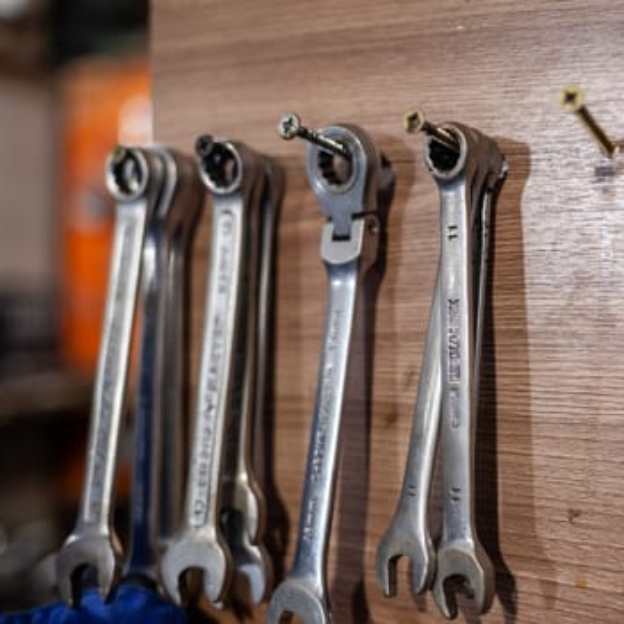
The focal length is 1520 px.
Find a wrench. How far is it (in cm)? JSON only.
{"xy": [460, 348], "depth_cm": 50.0}
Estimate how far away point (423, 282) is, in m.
0.539
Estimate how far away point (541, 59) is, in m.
0.520
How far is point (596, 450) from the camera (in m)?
0.508
